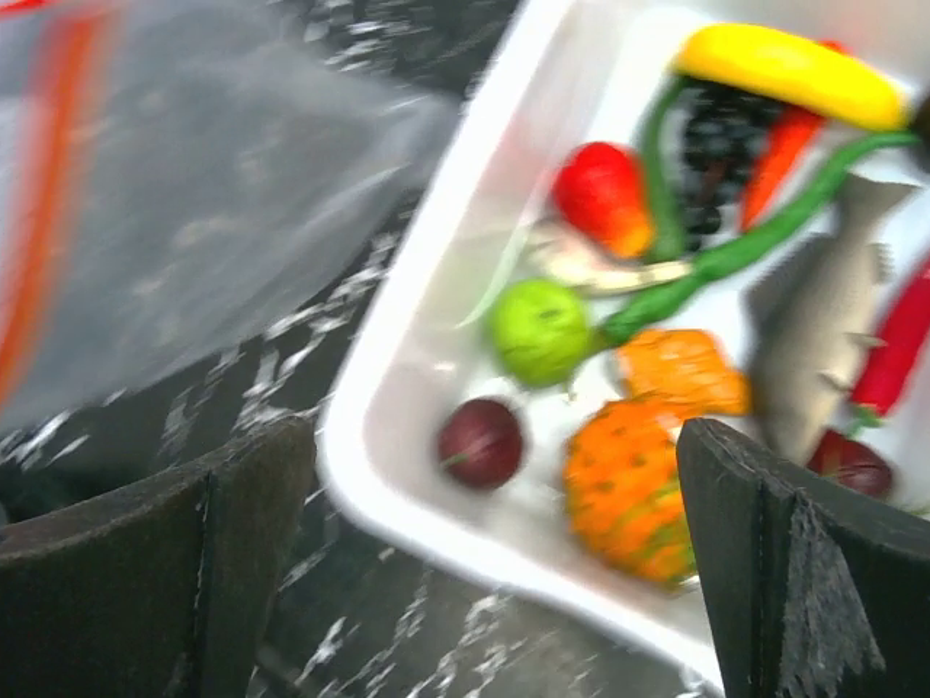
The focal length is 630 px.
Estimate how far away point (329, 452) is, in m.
0.282
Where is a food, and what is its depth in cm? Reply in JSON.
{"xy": [747, 57], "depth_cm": 38.5}
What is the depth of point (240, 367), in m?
0.448
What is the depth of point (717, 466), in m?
0.119
